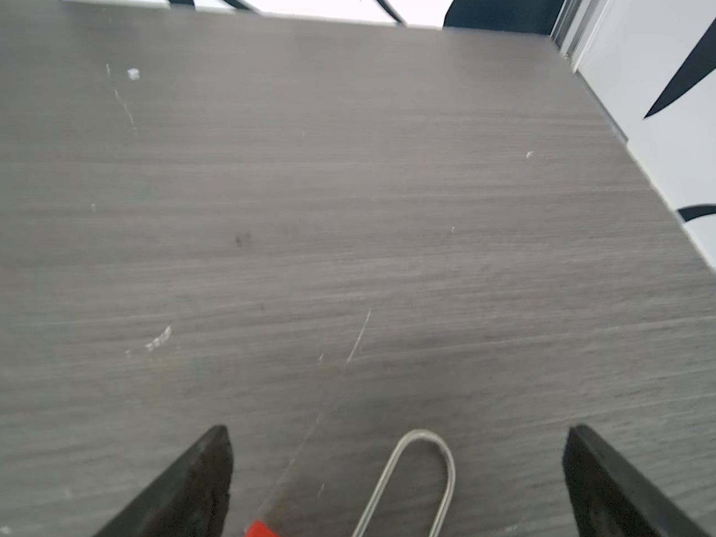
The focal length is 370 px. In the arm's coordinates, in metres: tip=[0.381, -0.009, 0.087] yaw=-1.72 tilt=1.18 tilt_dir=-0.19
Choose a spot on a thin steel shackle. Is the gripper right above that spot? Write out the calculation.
Thin steel shackle: at (420, 433)
Where the gripper would land: (379, 492)
Error right in the picture ≈ 0.017 m
Error up in the picture ≈ 0.020 m
Picture right, in the arm's axes = (cos(yaw), sin(yaw)) = (cos(-1.72), sin(-1.72)) = (-0.149, -0.989)
Picture up, in the arm's axes = (-sin(yaw), cos(yaw)) = (0.989, -0.149)
Move = error right × picture right + error up × picture up = 0.017 × (-0.149, -0.989) + 0.020 × (0.989, -0.149) = (0.017, -0.020) m
Goal = tip + move = (0.381, -0.009) + (0.017, -0.020) = (0.398, -0.029) m
Distance to move = √(0.017² + (-0.020)²) = 0.026 m
Lined up (within 0.02 m)? 0.026 ≥ 0.02, so no
